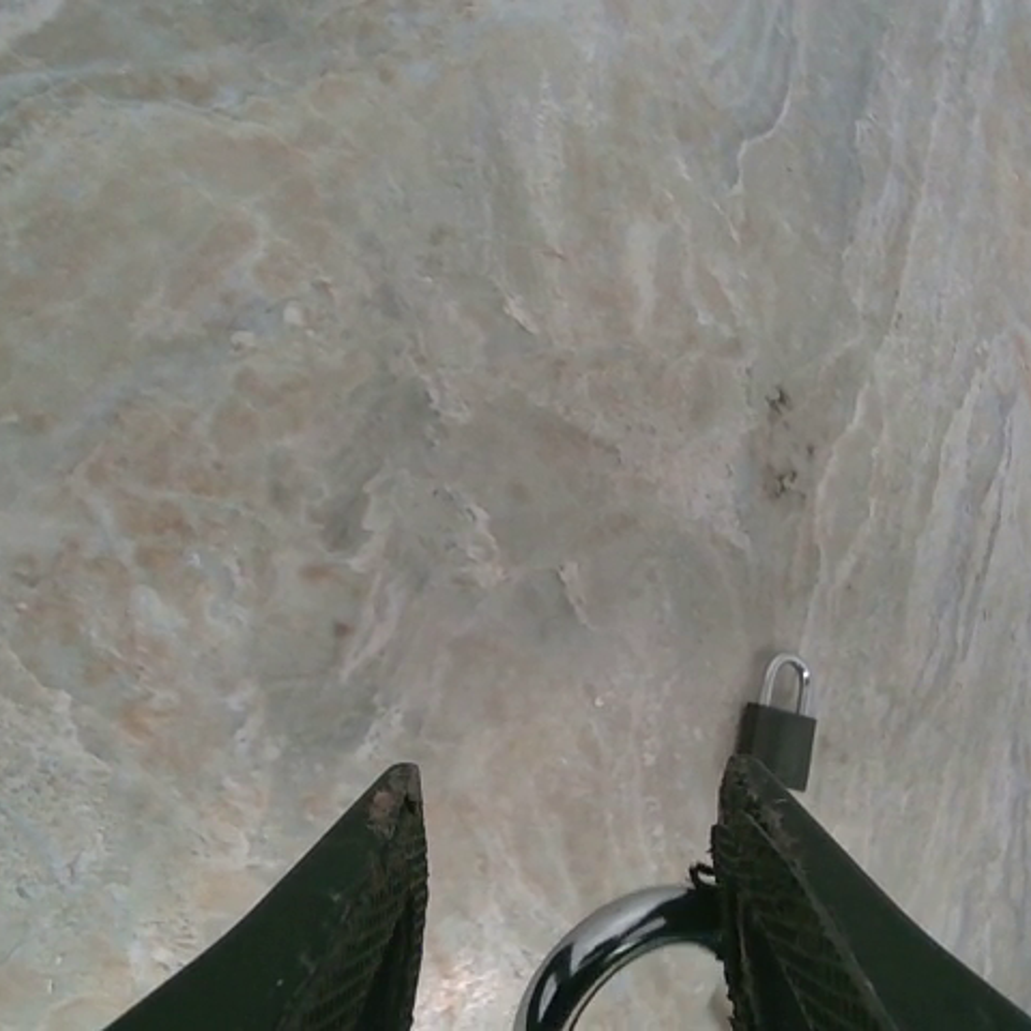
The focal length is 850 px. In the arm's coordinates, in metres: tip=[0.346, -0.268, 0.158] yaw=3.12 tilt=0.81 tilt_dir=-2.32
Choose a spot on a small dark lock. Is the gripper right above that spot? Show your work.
Small dark lock: at (782, 722)
Where the gripper would land: (238, 694)
Offset right in the picture: about 0.193 m
Offset up in the picture: about -0.023 m
Picture right, in the arm's axes = (cos(yaw), sin(yaw)) = (cos(3.12), sin(3.12)) = (-1.000, 0.022)
Picture up, in the arm's axes = (-sin(yaw), cos(yaw)) = (-0.022, -1.000)
Move = offset right * picture right + offset up * picture up = 0.193 * (-1.000, 0.022) + (-0.023) * (-0.022, -1.000) = (-0.192, 0.027) m
New position = tip + move = (0.346, -0.268) + (-0.192, 0.027) = (0.154, -0.241) m
Length of the move = sqrt((-0.192)^2 + 0.027^2) = 0.194 m
Lined up (within 0.02 m)? 0.194 >= 0.02, so no
